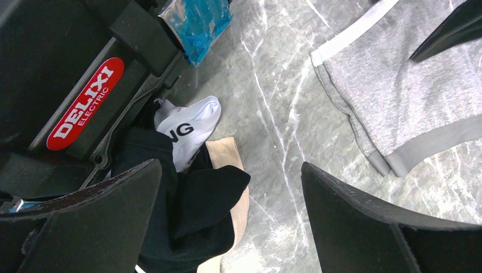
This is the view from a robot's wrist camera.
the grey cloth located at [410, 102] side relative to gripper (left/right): right
